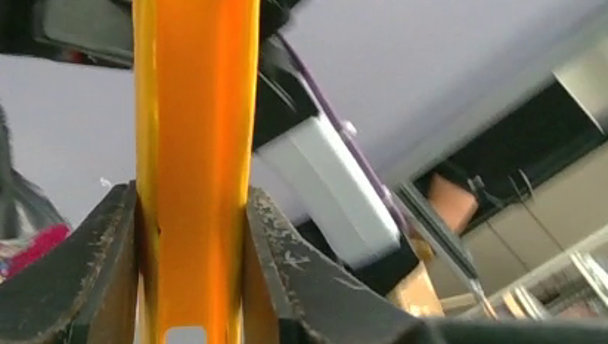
Looking through the camera, the scoop at (195, 52) is about 111 millimetres away.
The vector from the point at (396, 90) to the point at (210, 262) has a length of 799 millimetres.
The scoop at (195, 52) lies at a distance from the point at (89, 259) of about 41 millimetres.
Between the point at (384, 328) and the point at (396, 90), the object deeper in the scene is the point at (396, 90).
For the point at (89, 259) versus the point at (210, 262), the deeper object is the point at (210, 262).
